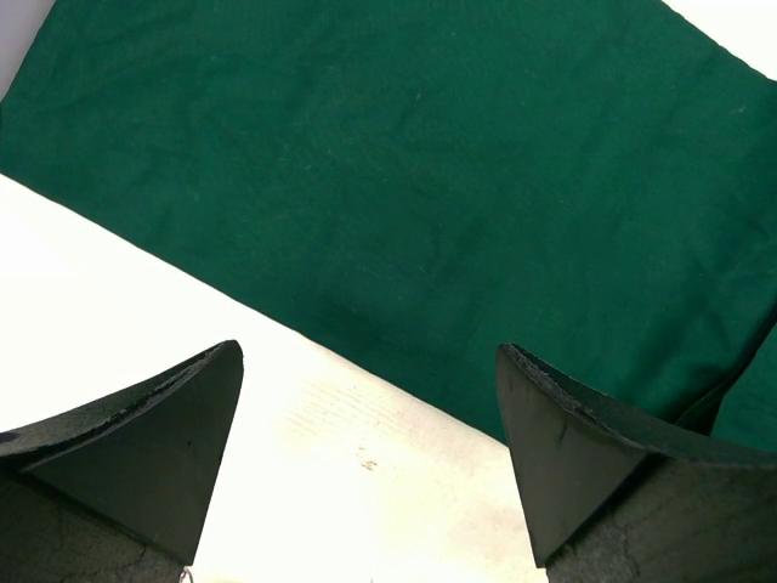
**Question:** On which side, left or right, of the fingers is the dark green drape located at (427, 182)?
**Answer:** right

**Question:** How much further along its pointing direction must the tool tip go to reach the level of the dark green drape located at (427, 182)? I need it in mm.
**Answer:** roughly 163 mm

